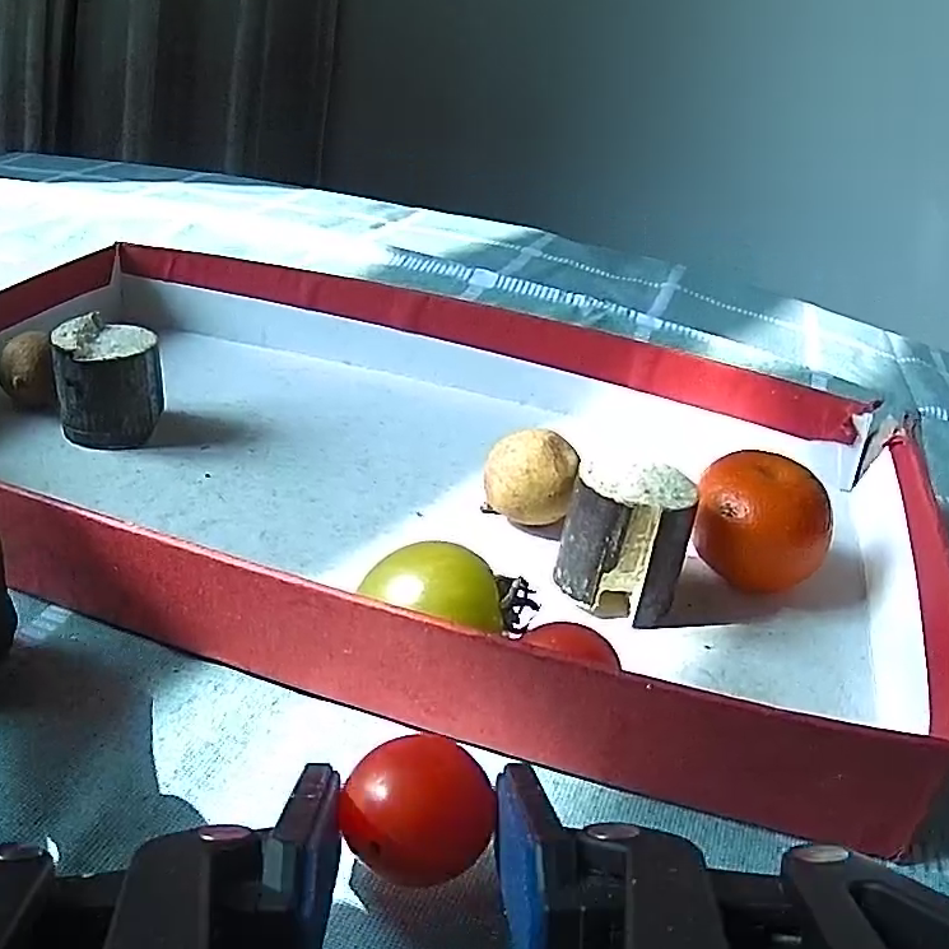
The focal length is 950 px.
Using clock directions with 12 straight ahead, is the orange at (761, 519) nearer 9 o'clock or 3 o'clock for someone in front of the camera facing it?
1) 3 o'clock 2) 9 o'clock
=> 2
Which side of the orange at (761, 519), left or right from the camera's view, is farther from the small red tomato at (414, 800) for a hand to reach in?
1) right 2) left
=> 1
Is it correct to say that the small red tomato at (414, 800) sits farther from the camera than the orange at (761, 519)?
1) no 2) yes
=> 1
